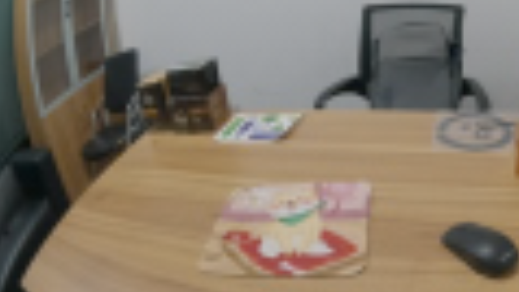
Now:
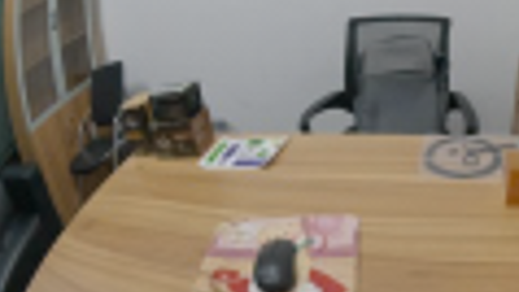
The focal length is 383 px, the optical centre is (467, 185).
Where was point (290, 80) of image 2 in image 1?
[304, 67]
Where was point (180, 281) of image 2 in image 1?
[191, 242]
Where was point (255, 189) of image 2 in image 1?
[269, 159]
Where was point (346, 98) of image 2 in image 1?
[360, 83]
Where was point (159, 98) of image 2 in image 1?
[176, 74]
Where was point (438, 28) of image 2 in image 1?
[451, 15]
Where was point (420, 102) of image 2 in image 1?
[434, 86]
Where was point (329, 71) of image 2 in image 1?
[343, 57]
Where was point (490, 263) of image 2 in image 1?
[500, 227]
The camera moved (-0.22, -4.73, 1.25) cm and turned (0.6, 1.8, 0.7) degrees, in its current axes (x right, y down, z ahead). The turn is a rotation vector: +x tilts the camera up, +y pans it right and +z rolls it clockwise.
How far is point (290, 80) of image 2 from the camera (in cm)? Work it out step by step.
Same point in image 1: (304, 67)
Lens distortion: too large to triangulate
Estimated depth ≈ 187.6 cm
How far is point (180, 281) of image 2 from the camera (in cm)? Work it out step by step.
Same point in image 1: (191, 242)
Lens distortion: too large to triangulate
Estimated depth ≈ 44.9 cm
